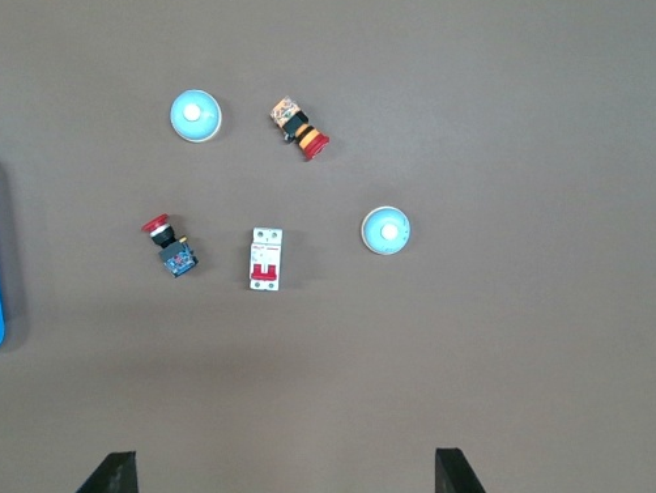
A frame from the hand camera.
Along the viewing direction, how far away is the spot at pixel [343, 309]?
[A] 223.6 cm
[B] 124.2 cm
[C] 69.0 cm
[C] 69.0 cm
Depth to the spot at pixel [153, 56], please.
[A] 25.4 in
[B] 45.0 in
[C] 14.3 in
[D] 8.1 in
[A] 25.4 in
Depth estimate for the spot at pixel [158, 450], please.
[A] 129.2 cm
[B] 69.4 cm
[B] 69.4 cm
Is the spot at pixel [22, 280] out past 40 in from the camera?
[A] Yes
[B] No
[B] No
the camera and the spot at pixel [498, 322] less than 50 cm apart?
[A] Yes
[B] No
[B] No
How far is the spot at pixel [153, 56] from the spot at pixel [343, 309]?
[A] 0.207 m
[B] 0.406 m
[B] 0.406 m
